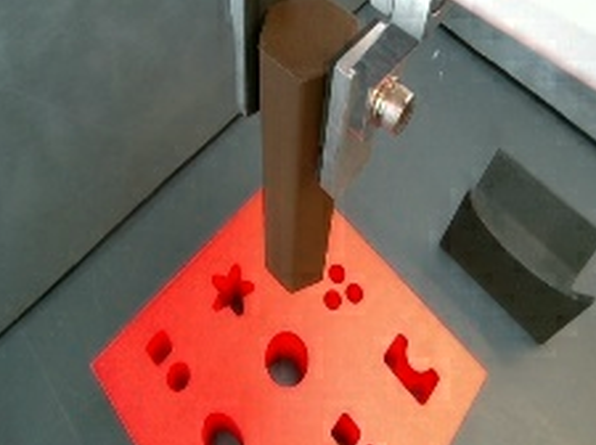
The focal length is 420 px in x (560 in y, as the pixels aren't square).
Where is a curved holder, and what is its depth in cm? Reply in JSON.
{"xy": [520, 263], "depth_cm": 37.3}
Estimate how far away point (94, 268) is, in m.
0.42
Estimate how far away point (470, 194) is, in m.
0.39
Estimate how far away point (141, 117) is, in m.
0.44
